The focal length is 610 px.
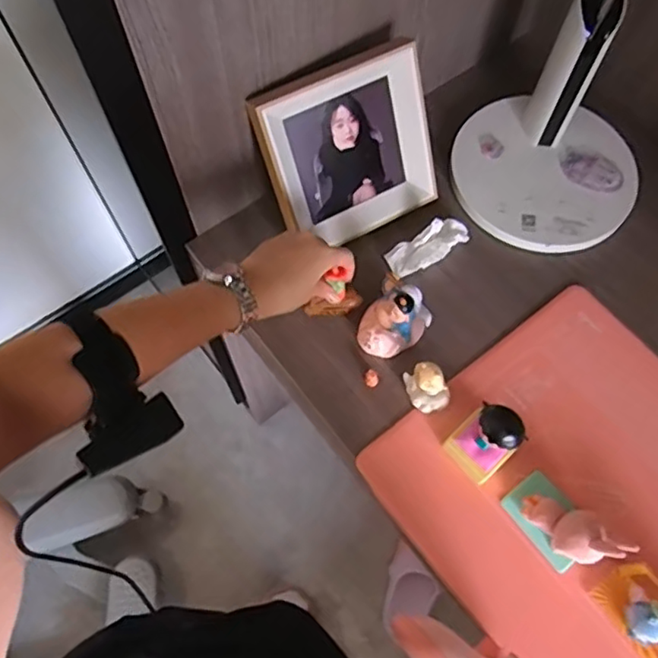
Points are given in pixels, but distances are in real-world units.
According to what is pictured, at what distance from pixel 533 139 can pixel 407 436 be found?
390 mm

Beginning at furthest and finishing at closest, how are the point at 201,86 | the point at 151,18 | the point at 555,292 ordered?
1. the point at 555,292
2. the point at 201,86
3. the point at 151,18

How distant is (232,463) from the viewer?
1356 millimetres

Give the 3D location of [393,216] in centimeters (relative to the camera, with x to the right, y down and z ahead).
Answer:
(7.4, -12.8, 69.0)

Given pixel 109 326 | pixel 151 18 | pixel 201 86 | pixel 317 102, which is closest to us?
pixel 109 326

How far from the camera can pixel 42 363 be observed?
36.4 cm

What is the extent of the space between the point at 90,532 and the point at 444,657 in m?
0.972

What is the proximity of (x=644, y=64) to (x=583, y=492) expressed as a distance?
19.29 inches

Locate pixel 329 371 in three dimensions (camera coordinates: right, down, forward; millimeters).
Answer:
(0, 44, 630)

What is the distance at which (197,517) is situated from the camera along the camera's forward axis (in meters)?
1.342

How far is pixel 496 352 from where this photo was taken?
25.27 inches

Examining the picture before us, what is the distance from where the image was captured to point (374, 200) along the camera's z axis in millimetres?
686

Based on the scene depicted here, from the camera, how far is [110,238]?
1.262 m

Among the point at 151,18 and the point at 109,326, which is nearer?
the point at 109,326

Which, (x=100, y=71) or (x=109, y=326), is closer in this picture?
(x=109, y=326)

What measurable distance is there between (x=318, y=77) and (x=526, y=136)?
282 mm

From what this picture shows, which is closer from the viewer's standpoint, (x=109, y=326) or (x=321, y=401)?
(x=109, y=326)

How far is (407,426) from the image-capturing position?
60.9 cm

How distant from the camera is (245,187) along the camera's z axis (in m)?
0.689

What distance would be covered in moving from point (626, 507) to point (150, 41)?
585 millimetres

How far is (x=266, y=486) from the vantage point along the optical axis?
1350 millimetres

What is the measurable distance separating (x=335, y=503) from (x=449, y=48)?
938 mm

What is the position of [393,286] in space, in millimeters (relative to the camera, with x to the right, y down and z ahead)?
(64, -43, 607)
